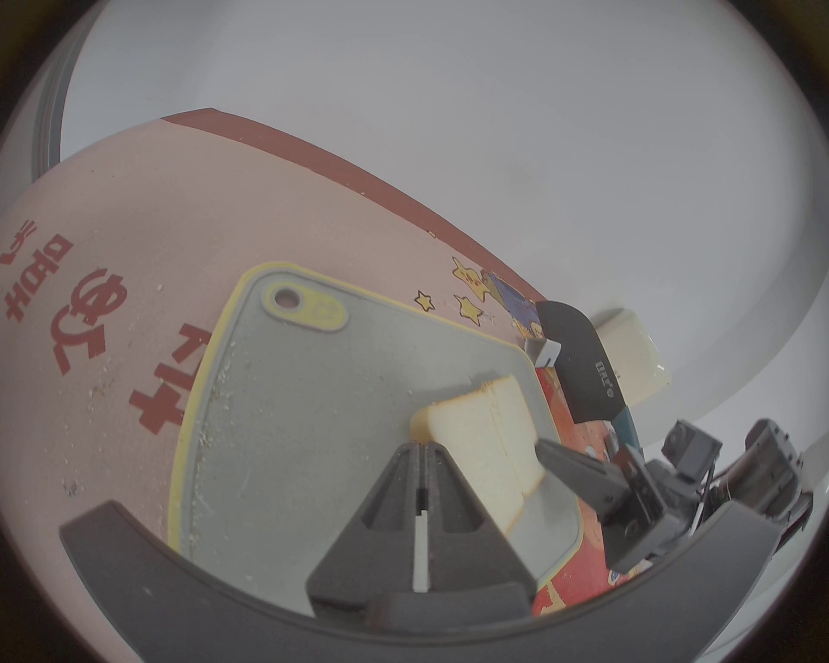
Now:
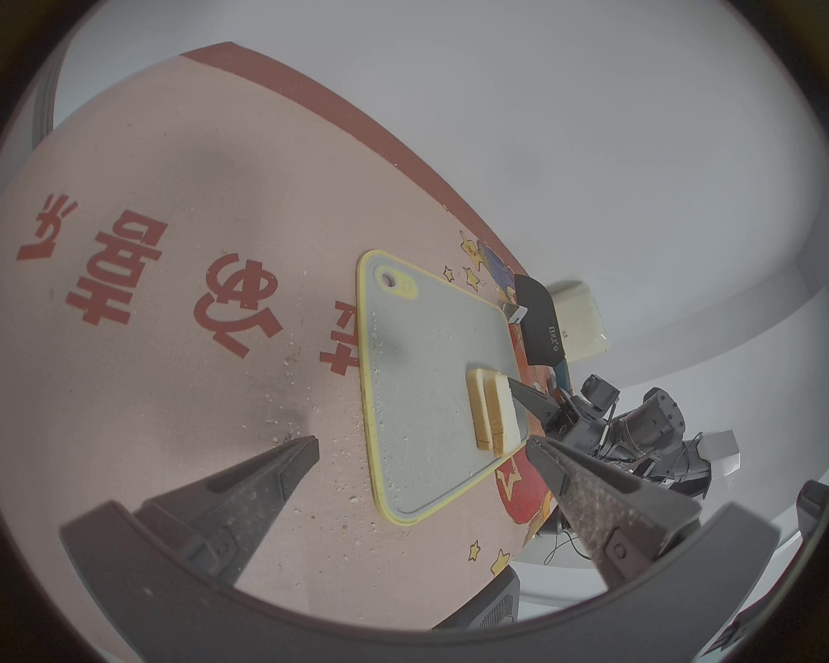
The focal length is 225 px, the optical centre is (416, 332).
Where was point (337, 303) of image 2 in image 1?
[185, 327]
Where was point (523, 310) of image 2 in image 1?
[556, 346]
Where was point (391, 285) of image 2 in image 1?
[292, 306]
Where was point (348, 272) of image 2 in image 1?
[223, 289]
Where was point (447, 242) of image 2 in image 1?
[428, 266]
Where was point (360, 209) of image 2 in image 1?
[283, 226]
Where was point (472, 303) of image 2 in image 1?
[466, 340]
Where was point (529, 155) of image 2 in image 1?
[523, 164]
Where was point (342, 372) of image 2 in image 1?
[155, 428]
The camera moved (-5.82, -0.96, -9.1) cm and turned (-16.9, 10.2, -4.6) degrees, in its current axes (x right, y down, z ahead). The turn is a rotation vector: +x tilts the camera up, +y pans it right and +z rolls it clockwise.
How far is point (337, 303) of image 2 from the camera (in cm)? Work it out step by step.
In image 1: (185, 327)
Lens distortion: too large to triangulate
Estimated depth ≈ 13.7 cm
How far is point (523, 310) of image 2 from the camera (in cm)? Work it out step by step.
In image 1: (556, 346)
Lens distortion: too large to triangulate
Estimated depth ≈ 34.6 cm
